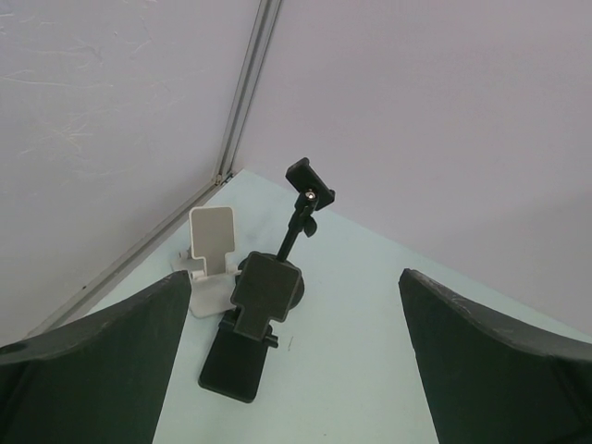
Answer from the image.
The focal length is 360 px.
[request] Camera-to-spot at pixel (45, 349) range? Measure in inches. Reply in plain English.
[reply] The estimated depth of the spot at pixel (45, 349) from the camera is 2.8 inches.
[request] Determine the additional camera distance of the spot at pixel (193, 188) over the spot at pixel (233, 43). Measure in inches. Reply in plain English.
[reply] The front-to-back separation from the spot at pixel (233, 43) back to the spot at pixel (193, 188) is 4.9 inches.
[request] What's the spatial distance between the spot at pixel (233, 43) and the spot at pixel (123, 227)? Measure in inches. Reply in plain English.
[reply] Measured in 3D, the distance from the spot at pixel (233, 43) to the spot at pixel (123, 227) is 14.0 inches.
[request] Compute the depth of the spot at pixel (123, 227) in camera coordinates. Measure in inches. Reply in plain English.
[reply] The spot at pixel (123, 227) has a depth from the camera of 21.4 inches.
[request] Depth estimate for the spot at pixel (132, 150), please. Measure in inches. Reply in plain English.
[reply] The estimated depth of the spot at pixel (132, 150) from the camera is 18.8 inches.
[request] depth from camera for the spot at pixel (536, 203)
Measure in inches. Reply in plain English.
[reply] From the viewpoint of this photo, the spot at pixel (536, 203) is 27.4 inches away.
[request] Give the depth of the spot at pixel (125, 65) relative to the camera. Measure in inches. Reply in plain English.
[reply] The spot at pixel (125, 65) appears at a camera distance of 15.5 inches.
